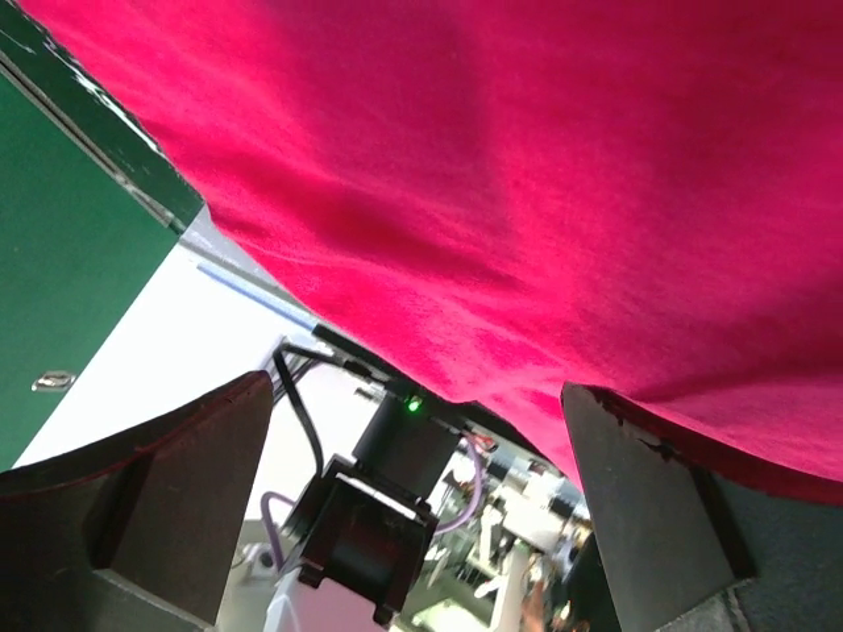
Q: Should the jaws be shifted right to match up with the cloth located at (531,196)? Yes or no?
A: yes
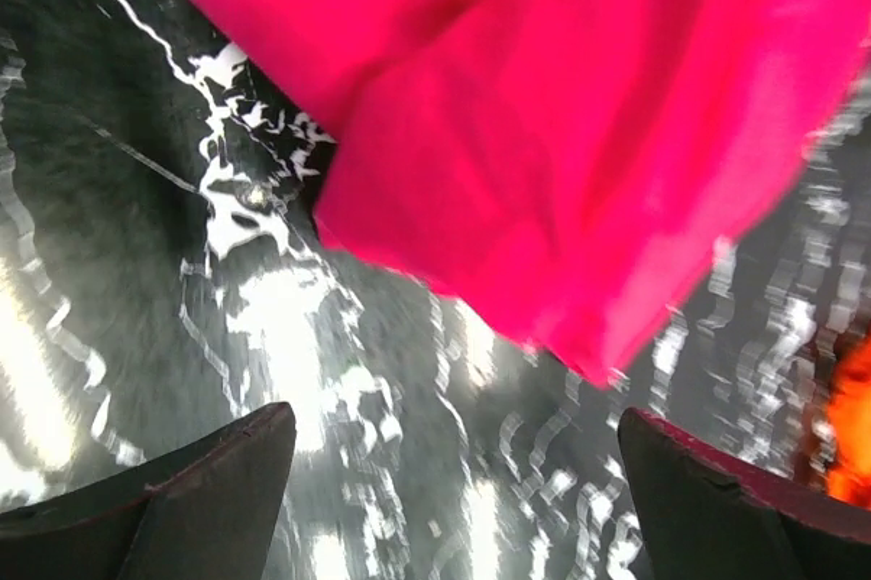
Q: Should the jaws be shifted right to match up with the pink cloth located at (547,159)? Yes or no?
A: yes
